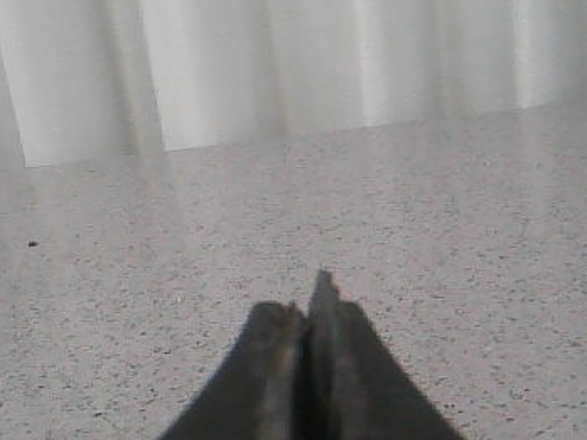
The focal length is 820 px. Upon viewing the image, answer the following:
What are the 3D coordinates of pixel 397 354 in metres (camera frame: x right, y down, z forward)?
(0.042, 0.054, 0.337)

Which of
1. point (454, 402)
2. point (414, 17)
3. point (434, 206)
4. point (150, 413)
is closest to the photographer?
point (454, 402)

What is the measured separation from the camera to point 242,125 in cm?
71.3

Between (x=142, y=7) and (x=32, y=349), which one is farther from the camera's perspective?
(x=142, y=7)

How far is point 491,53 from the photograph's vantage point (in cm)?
68.8

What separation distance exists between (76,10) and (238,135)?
171 mm

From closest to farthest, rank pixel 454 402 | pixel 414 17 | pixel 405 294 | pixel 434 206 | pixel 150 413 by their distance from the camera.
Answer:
pixel 454 402 < pixel 150 413 < pixel 405 294 < pixel 434 206 < pixel 414 17

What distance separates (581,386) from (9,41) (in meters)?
0.56

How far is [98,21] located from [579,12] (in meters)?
0.40

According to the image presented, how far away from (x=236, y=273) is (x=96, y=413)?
0.13 m

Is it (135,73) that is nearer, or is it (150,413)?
(150,413)

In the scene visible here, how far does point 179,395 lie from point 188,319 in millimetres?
68

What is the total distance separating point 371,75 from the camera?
26.91 inches

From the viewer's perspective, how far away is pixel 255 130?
715 mm

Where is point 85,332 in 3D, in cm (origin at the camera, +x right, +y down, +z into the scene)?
(-9.9, 5.4, 40.1)

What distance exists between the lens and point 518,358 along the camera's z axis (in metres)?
0.32

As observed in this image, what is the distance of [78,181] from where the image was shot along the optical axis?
67.1 cm

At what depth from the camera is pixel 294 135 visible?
2.345ft

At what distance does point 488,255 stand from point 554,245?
33mm

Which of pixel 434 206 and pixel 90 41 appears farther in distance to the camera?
pixel 90 41

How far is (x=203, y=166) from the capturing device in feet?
2.17

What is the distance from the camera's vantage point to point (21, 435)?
0.32 meters

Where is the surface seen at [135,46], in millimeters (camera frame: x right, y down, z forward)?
(-135, -148, 702)
